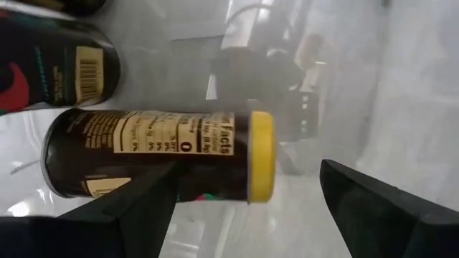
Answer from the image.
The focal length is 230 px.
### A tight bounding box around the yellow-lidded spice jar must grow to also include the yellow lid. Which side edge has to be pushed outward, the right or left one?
right

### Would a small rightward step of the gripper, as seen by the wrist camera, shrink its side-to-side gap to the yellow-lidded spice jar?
no

